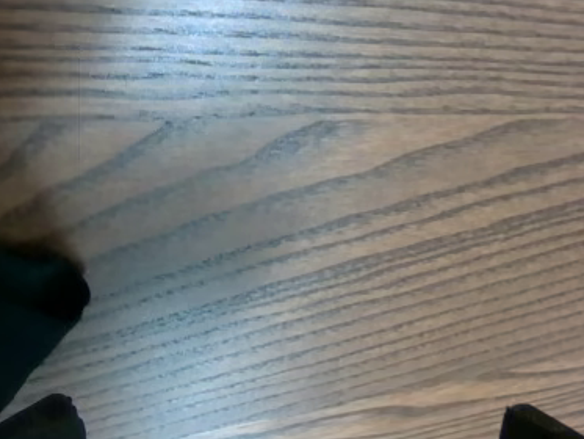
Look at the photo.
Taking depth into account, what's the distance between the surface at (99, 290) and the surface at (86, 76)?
~2.6 inches.
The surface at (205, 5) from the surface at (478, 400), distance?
~8.3 inches.
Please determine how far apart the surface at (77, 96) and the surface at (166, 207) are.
~1.6 inches.
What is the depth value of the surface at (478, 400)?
~9.6 inches.
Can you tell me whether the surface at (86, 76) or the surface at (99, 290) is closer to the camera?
The surface at (86, 76).
